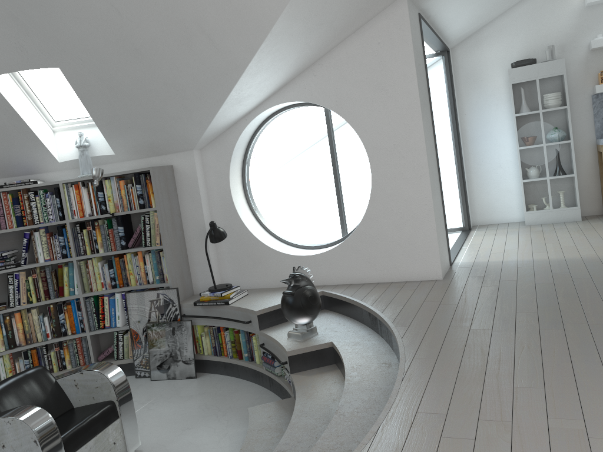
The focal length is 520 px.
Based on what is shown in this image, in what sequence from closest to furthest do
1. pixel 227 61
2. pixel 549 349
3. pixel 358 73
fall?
1. pixel 549 349
2. pixel 227 61
3. pixel 358 73

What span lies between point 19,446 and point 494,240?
4978mm

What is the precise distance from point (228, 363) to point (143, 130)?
7.68 feet

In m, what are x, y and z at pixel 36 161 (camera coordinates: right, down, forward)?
(-2.65, -0.49, 5.22)

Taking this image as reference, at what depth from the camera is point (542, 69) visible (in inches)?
251

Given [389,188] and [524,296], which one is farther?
[389,188]

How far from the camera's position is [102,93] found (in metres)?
4.49

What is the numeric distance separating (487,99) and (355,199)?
3505 cm

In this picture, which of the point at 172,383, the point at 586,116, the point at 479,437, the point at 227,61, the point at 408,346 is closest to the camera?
the point at 479,437

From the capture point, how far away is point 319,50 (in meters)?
4.53

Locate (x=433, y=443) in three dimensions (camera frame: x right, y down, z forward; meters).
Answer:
(0.51, 0.91, 2.03)

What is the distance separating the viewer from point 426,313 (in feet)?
12.0

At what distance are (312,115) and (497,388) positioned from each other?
35079mm

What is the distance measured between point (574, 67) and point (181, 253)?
5332 millimetres

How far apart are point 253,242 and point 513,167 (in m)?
3.88

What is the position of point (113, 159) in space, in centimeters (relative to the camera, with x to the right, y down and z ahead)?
(-195, -52, 542)

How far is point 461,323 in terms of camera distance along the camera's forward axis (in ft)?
11.0

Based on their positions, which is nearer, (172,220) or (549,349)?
(549,349)

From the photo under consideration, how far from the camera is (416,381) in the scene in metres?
2.61

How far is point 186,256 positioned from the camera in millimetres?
5381

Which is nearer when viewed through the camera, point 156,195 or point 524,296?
point 524,296

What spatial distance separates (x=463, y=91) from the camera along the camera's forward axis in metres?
7.13

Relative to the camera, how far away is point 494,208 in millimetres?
7169
